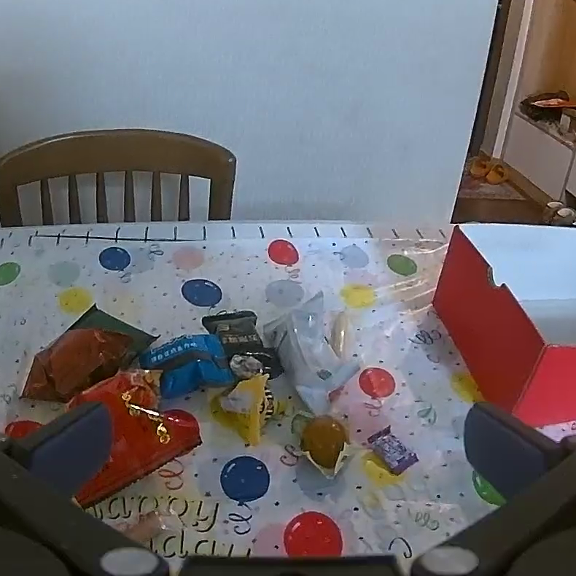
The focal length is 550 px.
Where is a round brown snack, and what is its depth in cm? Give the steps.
Pixel: (325, 438)
Endpoints: (301, 430), (343, 451)
Size in the image = sqrt((343 - 301)^2 + (451 - 430)^2) = 47 px
True size ≈ 3.8 cm
Distance from the camera = focal length * true size / size in the image = 550 * 3.8 / 47 = 44.5 cm
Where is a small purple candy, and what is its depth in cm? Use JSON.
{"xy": [393, 449], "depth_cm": 43.5}
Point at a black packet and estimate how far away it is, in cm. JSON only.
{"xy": [238, 334], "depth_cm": 51.5}
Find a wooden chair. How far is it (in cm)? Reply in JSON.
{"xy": [114, 154], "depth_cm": 92.8}
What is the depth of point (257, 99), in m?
1.283
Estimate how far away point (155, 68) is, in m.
1.180
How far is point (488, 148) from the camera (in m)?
3.166
